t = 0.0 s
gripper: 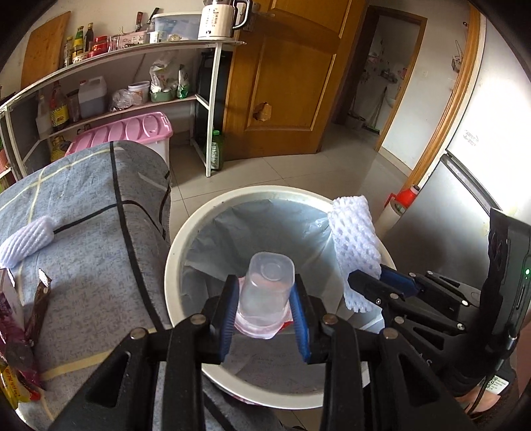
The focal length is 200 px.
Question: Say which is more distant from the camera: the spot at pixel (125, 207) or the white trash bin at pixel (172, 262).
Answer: the spot at pixel (125, 207)

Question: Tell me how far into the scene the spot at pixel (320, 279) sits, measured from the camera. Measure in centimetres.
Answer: approximately 28.9cm

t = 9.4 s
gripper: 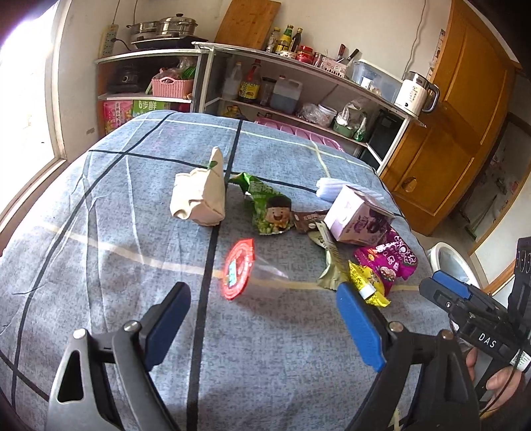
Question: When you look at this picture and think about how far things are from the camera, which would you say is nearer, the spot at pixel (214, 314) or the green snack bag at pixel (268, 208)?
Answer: the spot at pixel (214, 314)

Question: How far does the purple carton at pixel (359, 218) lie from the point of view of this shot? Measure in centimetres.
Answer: approximately 18.7cm

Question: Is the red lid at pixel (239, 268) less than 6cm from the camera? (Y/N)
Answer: N

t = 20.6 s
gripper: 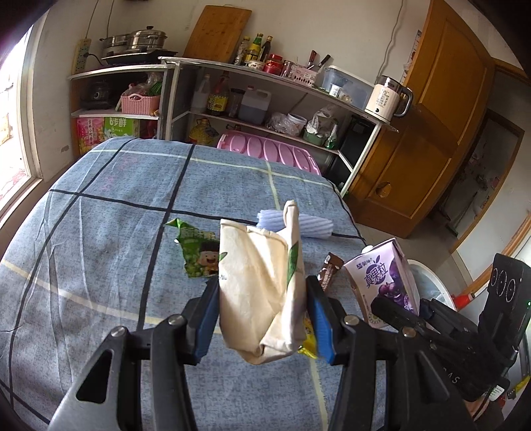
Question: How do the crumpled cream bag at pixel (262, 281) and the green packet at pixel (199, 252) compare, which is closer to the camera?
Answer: the crumpled cream bag

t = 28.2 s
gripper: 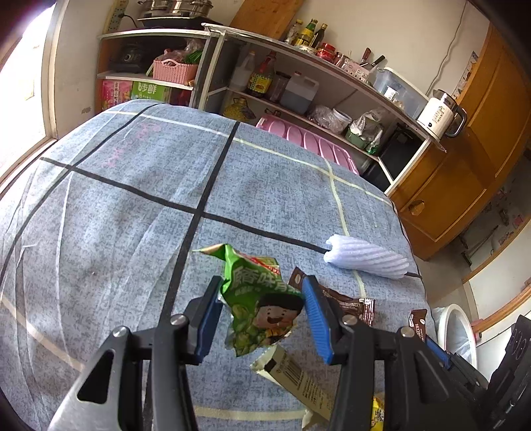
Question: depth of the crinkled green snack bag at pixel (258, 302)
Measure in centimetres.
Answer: approximately 10.2cm

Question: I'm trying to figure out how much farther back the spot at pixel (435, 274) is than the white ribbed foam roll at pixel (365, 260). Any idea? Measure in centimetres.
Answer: approximately 108.4cm

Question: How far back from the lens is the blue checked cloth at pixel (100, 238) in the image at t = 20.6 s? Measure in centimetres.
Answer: approximately 18.9cm

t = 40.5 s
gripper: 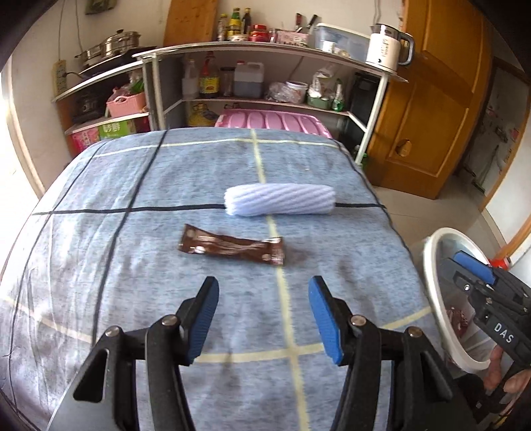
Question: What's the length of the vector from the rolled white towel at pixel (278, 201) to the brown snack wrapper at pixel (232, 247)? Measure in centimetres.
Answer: approximately 6.4cm

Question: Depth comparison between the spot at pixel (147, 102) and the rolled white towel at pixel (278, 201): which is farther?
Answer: the spot at pixel (147, 102)

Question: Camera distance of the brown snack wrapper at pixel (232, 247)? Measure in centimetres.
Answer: approximately 17.6cm

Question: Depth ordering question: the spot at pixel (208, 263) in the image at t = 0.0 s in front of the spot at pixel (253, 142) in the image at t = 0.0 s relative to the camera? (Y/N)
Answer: Y

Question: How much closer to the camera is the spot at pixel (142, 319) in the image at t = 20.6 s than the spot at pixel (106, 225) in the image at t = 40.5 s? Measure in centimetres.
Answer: 3.4cm

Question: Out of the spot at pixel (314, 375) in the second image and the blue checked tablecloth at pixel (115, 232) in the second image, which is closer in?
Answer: the spot at pixel (314, 375) in the second image

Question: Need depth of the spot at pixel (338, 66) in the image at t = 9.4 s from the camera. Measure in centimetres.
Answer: approximately 86.1cm

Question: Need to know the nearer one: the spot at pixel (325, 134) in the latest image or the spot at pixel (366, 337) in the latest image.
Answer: the spot at pixel (366, 337) in the latest image

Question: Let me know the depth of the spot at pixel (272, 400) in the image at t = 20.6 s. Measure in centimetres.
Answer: approximately 13.1cm

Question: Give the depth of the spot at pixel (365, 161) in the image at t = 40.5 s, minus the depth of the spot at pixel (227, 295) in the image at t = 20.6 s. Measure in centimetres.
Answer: 88.6cm

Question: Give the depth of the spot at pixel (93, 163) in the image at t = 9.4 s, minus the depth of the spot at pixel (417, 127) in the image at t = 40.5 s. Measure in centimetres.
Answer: -62.3cm

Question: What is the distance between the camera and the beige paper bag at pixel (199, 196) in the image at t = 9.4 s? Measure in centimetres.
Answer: approximately 15.8cm

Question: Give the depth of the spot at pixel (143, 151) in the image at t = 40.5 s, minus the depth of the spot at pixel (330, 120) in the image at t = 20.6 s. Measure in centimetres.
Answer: -73.6cm

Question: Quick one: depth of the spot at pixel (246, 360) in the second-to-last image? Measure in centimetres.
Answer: approximately 11.4cm

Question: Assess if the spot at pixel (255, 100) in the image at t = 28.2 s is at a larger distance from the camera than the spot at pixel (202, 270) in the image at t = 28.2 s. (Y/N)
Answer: Y

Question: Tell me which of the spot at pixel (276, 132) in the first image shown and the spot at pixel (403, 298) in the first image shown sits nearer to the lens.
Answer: the spot at pixel (403, 298) in the first image shown

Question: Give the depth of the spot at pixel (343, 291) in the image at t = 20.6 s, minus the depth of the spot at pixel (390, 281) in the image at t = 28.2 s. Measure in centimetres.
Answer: 3.5cm

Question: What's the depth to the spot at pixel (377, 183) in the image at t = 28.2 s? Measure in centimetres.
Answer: approximately 105.4cm

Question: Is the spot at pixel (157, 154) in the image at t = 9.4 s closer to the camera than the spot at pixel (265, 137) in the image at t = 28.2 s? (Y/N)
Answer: Y

